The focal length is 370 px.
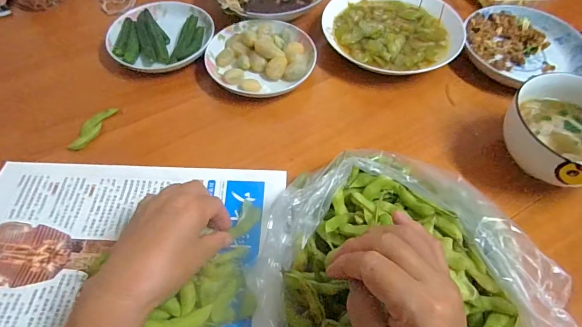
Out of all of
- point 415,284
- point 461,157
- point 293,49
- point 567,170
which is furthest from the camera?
point 293,49

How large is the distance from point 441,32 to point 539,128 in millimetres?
213

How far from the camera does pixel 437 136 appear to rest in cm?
48.4

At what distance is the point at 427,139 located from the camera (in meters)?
0.484

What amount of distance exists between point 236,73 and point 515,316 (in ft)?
1.377

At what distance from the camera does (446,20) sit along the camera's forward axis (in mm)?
567

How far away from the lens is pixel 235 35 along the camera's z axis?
54.4 centimetres

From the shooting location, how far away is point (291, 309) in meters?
0.319

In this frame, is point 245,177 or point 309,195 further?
point 245,177

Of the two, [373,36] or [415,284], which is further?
[373,36]

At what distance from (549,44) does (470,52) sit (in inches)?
5.10

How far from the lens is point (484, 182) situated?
44.5 centimetres

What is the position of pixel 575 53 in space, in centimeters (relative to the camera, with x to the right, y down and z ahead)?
(41.5, -16.0, 53.6)

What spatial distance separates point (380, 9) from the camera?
591 millimetres

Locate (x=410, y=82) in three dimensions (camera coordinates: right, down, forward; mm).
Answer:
(173, -118, 533)

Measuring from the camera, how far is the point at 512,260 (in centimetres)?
32.1

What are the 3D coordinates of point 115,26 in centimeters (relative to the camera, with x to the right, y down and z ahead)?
(-26.9, -21.0, 56.2)

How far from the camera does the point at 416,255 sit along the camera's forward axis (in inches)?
9.84

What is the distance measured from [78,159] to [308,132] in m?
0.290

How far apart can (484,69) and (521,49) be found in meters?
0.082

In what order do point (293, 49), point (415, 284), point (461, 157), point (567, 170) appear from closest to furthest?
point (415, 284)
point (567, 170)
point (461, 157)
point (293, 49)

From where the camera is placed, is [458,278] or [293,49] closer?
[458,278]

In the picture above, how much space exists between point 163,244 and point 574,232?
43.2 centimetres
